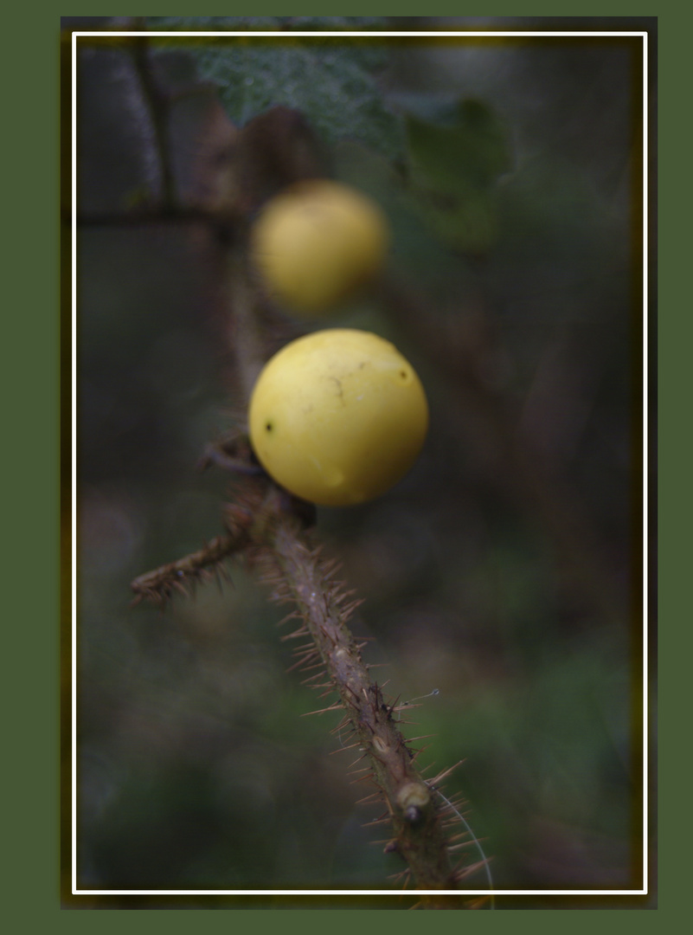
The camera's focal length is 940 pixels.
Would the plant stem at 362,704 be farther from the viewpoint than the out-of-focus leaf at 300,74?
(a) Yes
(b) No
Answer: (b)
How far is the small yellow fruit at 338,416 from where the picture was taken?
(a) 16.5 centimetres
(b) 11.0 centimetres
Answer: (b)
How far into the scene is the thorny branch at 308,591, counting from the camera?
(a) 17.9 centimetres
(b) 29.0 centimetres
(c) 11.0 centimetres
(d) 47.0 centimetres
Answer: (c)
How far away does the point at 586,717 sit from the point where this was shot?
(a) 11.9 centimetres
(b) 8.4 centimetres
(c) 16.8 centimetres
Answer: (c)
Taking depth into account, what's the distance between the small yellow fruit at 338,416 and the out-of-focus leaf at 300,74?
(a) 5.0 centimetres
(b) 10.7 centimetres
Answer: (a)
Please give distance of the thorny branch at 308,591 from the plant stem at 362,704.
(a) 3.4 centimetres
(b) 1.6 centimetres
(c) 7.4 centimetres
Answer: (b)
